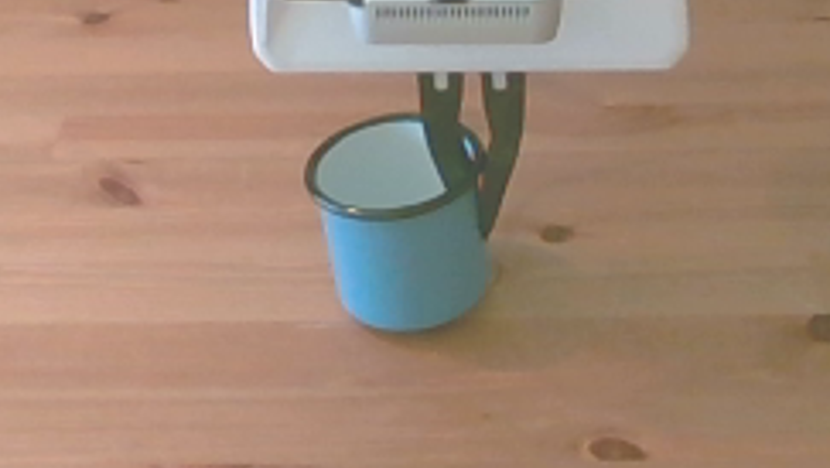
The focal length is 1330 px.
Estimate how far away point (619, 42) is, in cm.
58.8
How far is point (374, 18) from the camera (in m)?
0.598
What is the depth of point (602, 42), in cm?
58.9
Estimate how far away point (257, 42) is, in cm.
60.9
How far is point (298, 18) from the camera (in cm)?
60.2
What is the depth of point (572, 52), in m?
0.593
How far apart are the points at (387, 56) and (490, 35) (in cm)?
4.8
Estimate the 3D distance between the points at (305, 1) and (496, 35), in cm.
8.7
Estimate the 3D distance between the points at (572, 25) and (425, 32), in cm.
6.6
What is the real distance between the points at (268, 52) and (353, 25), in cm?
4.3
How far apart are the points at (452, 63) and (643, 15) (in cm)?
8.9
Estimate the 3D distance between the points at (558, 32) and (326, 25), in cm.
10.5
